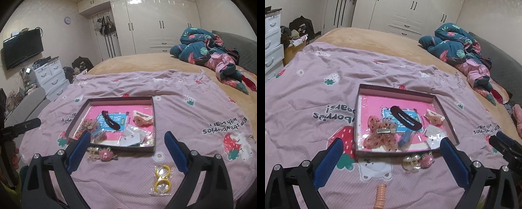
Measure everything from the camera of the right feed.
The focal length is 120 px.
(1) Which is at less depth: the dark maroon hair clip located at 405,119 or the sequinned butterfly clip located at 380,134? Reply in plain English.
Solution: The sequinned butterfly clip sits closer.
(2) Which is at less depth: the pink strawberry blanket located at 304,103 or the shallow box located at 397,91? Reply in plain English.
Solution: The pink strawberry blanket sits closer.
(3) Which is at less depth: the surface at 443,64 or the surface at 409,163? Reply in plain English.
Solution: The surface at 409,163 sits closer.
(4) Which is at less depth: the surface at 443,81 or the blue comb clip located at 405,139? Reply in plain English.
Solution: The blue comb clip located at 405,139 sits closer.
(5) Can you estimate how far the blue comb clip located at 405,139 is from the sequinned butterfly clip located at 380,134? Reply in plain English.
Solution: ~63 millimeters
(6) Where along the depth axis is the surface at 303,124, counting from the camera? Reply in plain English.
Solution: It's about 241 millimeters away.
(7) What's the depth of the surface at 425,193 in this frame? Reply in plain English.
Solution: Roughly 211 millimeters.
